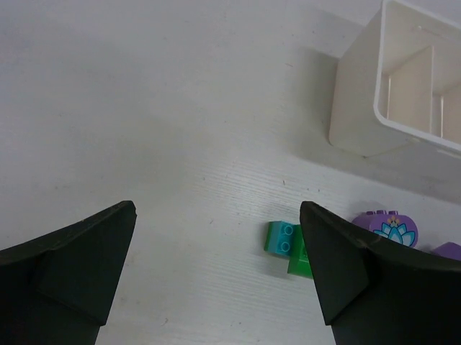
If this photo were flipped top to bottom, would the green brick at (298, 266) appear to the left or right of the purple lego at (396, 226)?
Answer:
left
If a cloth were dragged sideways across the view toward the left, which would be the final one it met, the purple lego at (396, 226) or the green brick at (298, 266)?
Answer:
the green brick
